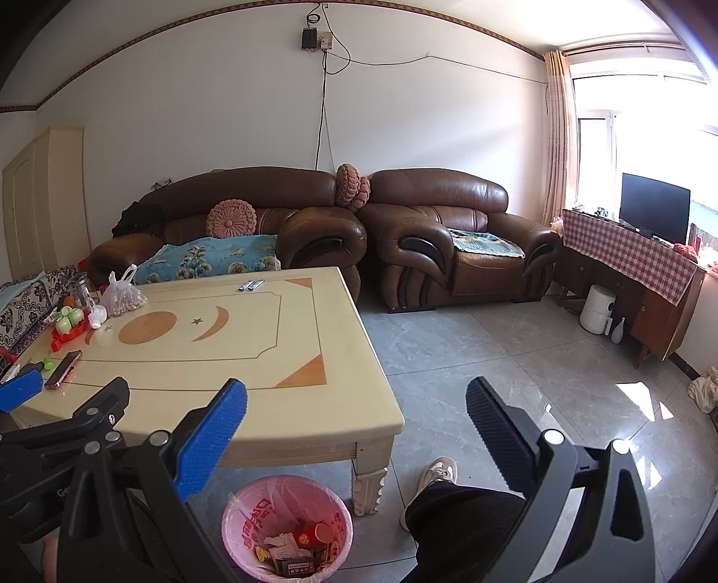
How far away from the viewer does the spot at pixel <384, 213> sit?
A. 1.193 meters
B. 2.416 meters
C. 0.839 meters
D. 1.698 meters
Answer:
D. 1.698 meters
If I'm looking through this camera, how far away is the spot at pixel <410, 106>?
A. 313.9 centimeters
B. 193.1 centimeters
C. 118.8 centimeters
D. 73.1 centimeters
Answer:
B. 193.1 centimeters
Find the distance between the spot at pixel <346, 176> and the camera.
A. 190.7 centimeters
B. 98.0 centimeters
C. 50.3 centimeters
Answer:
A. 190.7 centimeters
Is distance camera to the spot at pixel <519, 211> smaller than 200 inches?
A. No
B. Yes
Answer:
B. Yes
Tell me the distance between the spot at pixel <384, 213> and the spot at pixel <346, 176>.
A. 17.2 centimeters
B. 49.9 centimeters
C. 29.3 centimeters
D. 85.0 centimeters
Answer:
B. 49.9 centimeters
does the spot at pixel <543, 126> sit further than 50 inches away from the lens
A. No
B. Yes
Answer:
B. Yes
